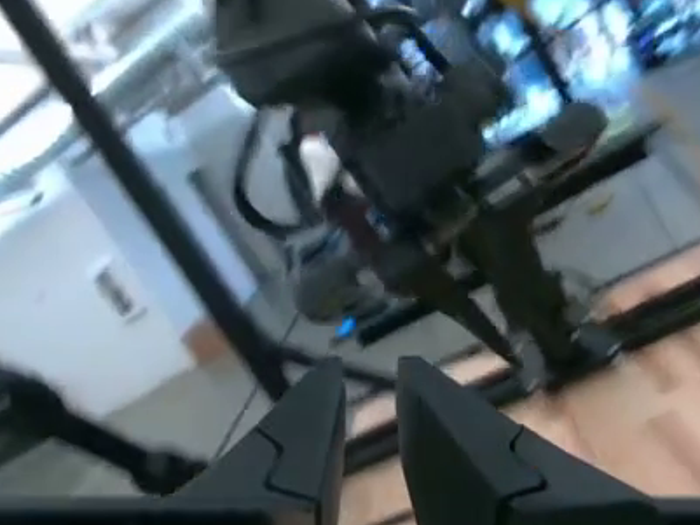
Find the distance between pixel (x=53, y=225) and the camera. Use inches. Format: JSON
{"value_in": 205}
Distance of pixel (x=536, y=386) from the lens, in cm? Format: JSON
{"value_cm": 75}
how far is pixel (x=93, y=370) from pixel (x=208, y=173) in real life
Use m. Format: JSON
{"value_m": 2.21}
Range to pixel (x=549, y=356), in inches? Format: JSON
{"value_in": 29}
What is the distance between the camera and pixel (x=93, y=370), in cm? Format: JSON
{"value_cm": 536}
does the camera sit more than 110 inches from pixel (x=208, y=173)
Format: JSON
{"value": true}
